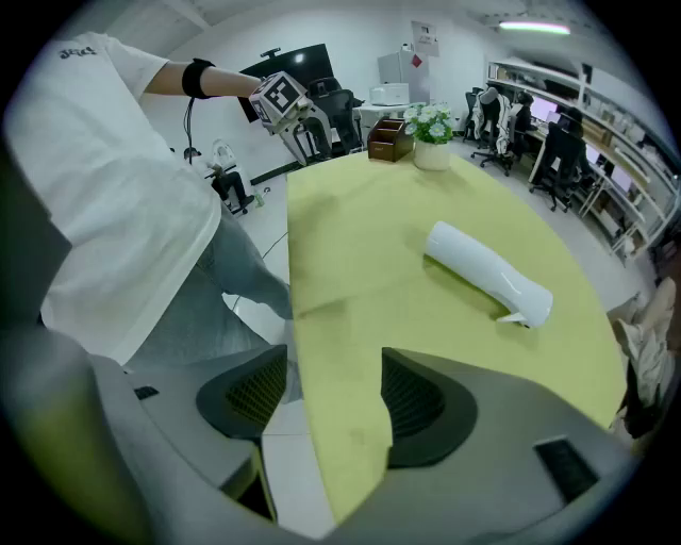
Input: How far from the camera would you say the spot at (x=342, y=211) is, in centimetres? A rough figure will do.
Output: 32 cm or so.
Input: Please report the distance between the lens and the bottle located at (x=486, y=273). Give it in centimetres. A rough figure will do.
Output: It's about 15 cm away.
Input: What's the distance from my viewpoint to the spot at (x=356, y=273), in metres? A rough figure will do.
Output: Its depth is about 0.23 m.
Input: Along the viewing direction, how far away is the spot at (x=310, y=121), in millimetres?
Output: 279 mm.
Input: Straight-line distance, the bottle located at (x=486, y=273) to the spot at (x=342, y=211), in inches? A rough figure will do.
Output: I get 11 in.
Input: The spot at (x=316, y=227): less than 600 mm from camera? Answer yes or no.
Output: yes
